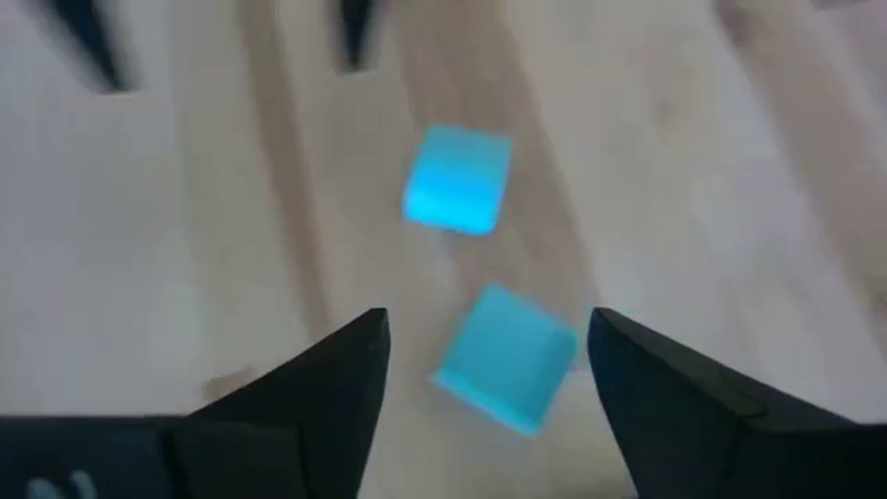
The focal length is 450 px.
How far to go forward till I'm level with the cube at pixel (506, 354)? Approximately 0.7 cm.
